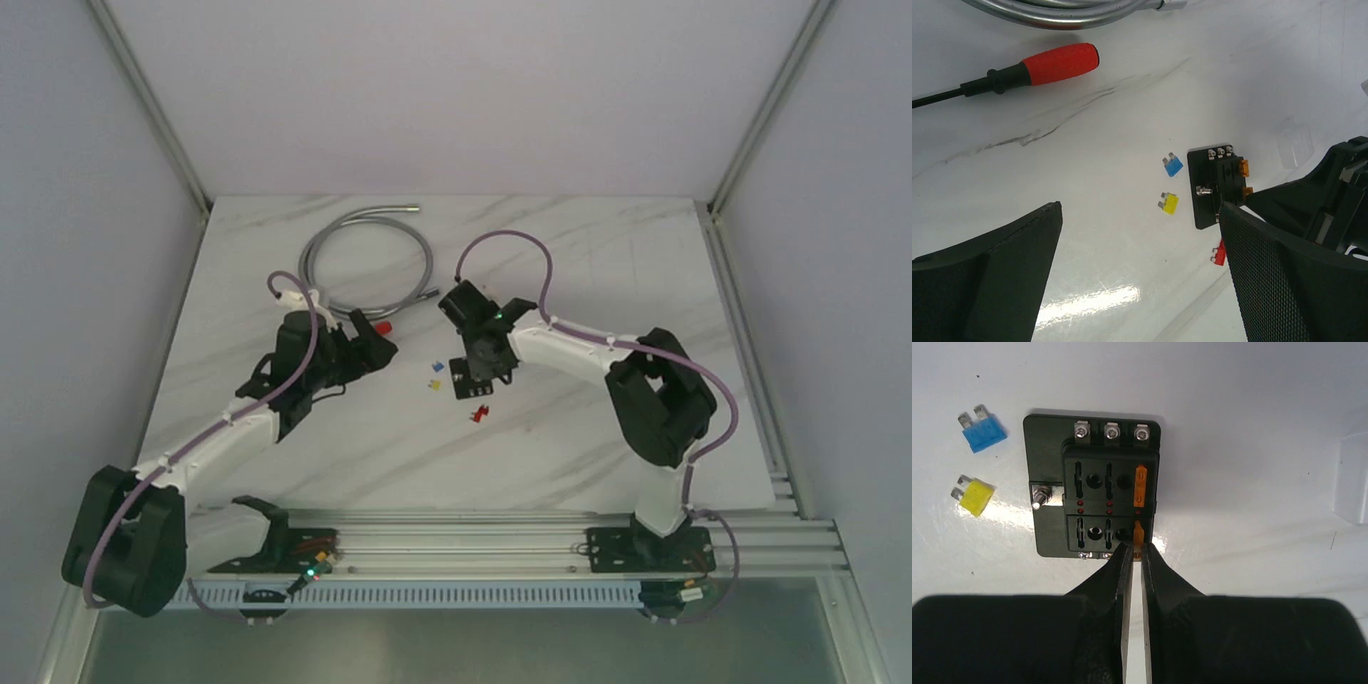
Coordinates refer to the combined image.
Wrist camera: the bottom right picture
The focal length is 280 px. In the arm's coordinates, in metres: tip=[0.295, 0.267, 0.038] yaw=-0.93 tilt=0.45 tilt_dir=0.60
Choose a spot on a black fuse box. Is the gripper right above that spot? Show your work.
Black fuse box: at (1093, 495)
Where the gripper would land: (1131, 540)
Error right in the image ≈ -0.018 m
Error up in the image ≈ 0.029 m
Image right, in the arm's axes = (cos(yaw), sin(yaw)) = (cos(-0.93), sin(-0.93)) = (0.598, -0.802)
Image up, in the arm's axes = (-sin(yaw), cos(yaw)) = (0.802, 0.598)
Move = error right × image right + error up × image up = -0.018 × (0.598, -0.802) + 0.029 × (0.802, 0.598) = (0.012, 0.032) m
New position = tip + move = (0.295, 0.267) + (0.012, 0.032) = (0.307, 0.299) m
Length of the move = √(0.012² + 0.032²) = 0.034 m
Lined up (within 0.02 m)? 0.034 ≥ 0.02, so no
